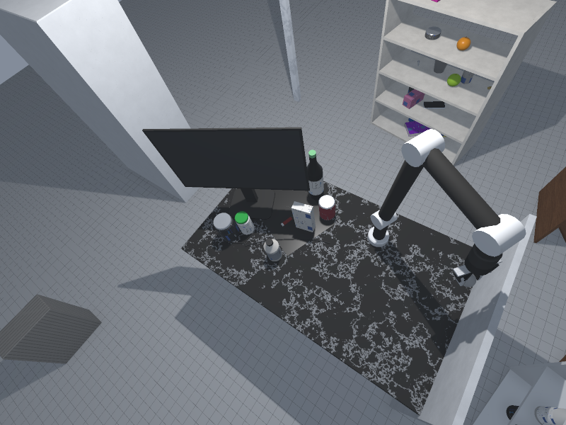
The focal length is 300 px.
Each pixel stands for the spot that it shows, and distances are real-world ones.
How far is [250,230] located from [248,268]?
174 millimetres

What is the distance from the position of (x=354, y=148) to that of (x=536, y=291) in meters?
1.469

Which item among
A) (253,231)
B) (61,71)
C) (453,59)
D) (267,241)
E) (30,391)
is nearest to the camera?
(267,241)

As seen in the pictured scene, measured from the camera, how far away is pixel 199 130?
42.05 inches

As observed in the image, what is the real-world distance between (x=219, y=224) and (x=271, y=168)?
339 mm

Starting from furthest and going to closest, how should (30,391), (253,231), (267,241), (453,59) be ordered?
1. (30,391)
2. (453,59)
3. (253,231)
4. (267,241)

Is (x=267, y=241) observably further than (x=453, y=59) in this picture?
No

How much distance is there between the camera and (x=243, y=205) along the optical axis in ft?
4.863

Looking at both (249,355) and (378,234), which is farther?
(249,355)

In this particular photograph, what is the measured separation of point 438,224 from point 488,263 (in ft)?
4.476

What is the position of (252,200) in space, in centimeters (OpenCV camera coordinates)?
(-15.3, -6.1, 146.9)

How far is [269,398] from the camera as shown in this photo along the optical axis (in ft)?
5.301

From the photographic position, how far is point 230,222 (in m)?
1.305

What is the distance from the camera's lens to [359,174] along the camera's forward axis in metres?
2.250

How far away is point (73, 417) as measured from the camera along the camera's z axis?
67.65 inches

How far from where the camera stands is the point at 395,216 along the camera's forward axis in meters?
1.114

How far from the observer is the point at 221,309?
1.898 metres

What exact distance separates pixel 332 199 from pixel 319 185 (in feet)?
0.314

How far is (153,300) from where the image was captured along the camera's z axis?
2.000m

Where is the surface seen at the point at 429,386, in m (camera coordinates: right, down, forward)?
(0.498, 0.592, 1.009)

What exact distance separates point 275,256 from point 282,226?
17.6cm

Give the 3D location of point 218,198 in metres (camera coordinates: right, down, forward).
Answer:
(-0.506, -0.109, 2.341)

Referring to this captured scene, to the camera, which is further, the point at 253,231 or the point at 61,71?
the point at 61,71
